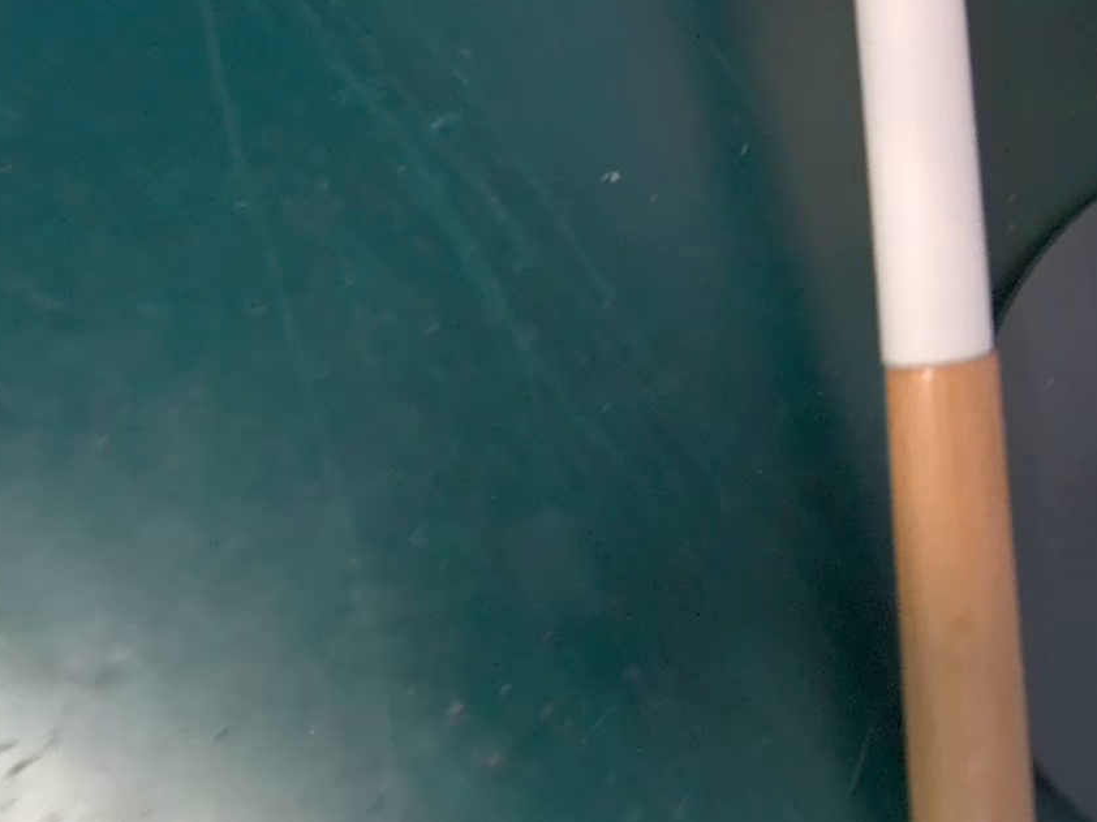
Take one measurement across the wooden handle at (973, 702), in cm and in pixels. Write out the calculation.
Actual span ≈ 1.8 cm
Endpoints: (904, 708), (1025, 698)
Apparent span = √((1025 − 904)² + (708 − 698)²) = 121 px
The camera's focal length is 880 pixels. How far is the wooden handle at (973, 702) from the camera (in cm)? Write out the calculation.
Distance = focal length × actual span / apparent span = 880 × 1.8 / 121 = 13.1 cm
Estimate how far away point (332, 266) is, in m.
0.149
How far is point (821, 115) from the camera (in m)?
0.167
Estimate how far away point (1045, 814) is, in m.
0.176
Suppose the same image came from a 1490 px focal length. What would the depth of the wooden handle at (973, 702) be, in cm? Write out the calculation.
Distance = focal length × actual span / apparent span = 1490 × 1.8 / 121 = 22.2 cm
